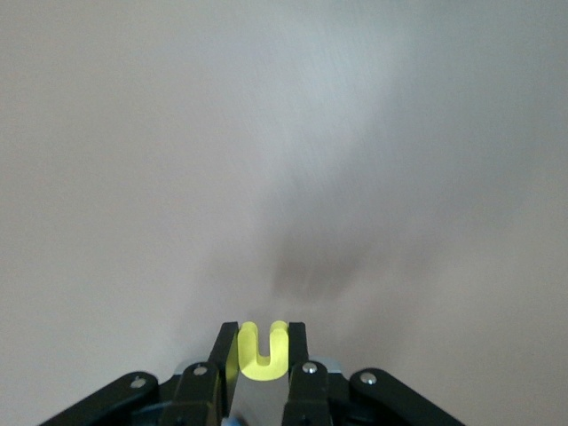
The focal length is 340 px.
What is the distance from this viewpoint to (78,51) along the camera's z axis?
20.9 cm

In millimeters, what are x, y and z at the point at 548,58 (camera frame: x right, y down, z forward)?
(143, -85, 185)

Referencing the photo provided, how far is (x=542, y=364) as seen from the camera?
187 millimetres

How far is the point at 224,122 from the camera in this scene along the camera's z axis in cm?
20.2

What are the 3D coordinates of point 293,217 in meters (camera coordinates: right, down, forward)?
(0.004, 0.002, 0.199)

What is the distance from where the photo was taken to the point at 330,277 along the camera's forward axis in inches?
7.76

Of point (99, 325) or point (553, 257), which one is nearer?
point (553, 257)

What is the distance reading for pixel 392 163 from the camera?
19.3 centimetres

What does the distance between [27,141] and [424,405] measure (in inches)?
9.98

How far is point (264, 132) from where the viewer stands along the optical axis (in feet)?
0.655

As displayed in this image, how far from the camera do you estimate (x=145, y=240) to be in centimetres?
20.7

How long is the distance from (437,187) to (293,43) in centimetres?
11.7

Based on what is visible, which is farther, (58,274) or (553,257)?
(58,274)

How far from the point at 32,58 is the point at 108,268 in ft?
0.458

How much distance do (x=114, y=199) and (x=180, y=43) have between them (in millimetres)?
102

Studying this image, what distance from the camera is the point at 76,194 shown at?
0.211 metres
